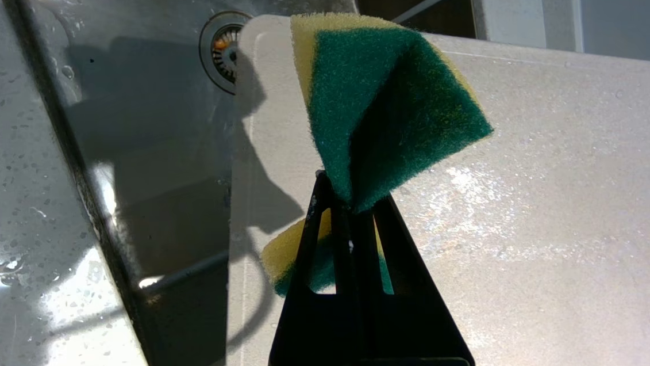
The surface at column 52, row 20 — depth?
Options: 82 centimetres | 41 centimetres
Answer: 41 centimetres
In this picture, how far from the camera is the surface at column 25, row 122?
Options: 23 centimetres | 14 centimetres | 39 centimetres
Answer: 23 centimetres
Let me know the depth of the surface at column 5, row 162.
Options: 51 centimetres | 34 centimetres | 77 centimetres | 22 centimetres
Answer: 22 centimetres
